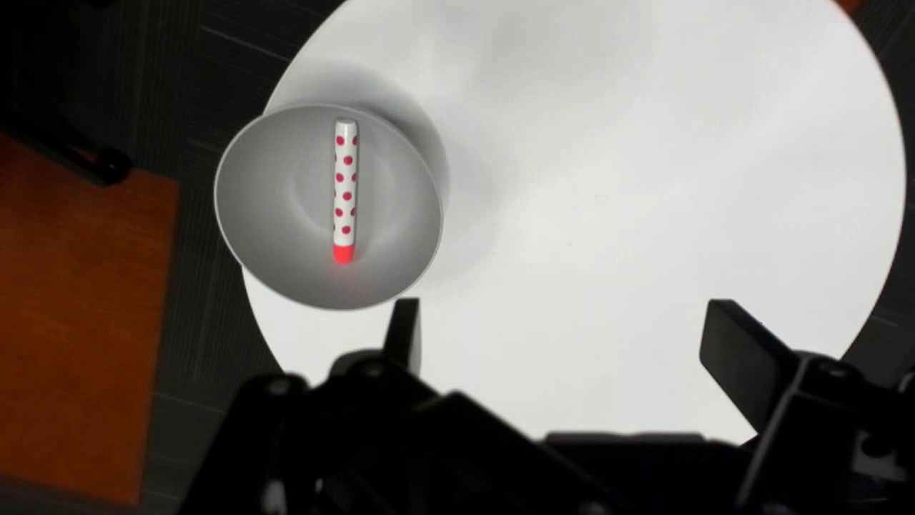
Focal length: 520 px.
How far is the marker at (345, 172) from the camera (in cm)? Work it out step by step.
Physical size ~ 12.6 cm
Edge pixels: (344, 264), (347, 119)
Size in pixels = sqrt((347 - 344)**2 + (264 - 119)**2) = 145 px
Depth = focal length * physical size / size in pixels = 520 * 12.6 / 145 = 45.2 cm
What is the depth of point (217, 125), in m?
1.16
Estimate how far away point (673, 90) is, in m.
0.41
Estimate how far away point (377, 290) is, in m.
0.44
